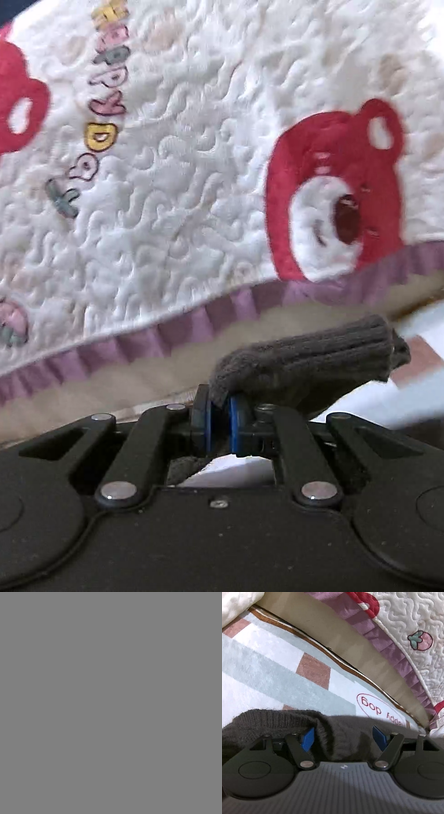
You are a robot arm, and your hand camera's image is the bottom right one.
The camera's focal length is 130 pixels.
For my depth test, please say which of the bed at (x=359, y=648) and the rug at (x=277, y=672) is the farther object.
The bed
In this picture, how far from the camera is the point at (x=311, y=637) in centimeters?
28.2 cm
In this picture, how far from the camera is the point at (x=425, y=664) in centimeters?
29.5 cm
